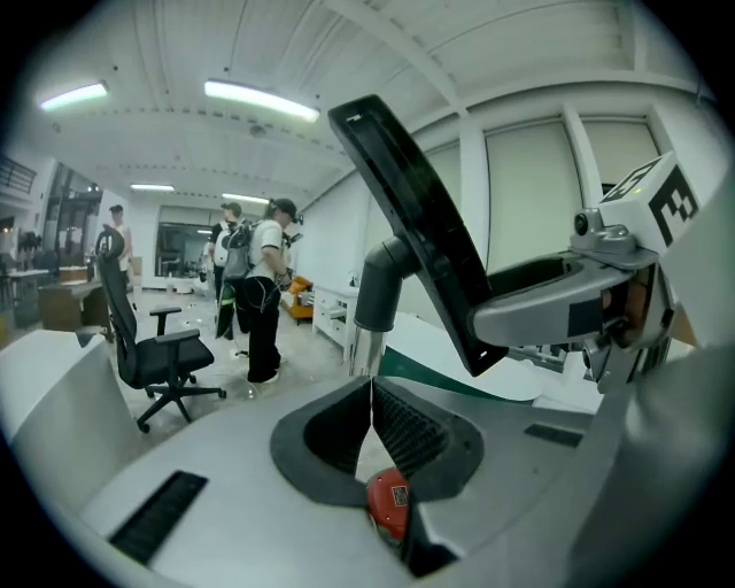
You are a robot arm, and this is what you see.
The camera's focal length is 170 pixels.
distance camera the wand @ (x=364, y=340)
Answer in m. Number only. 0.16
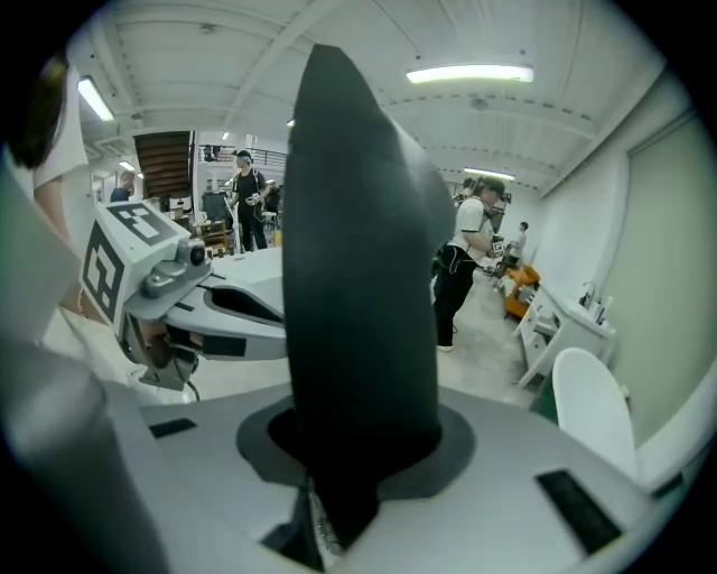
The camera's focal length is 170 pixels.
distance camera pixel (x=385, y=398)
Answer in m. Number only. 0.06
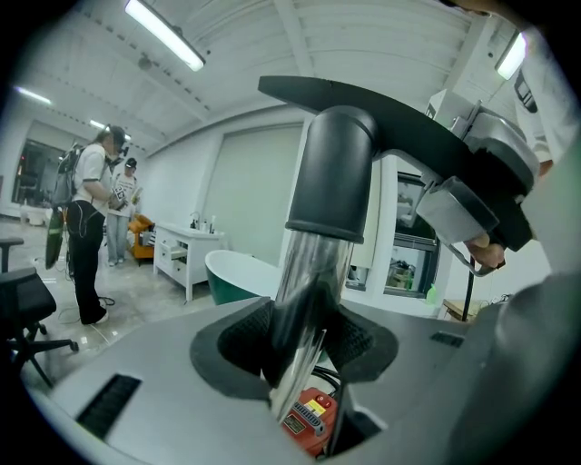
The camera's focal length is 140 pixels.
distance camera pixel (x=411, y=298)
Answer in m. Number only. 1.20
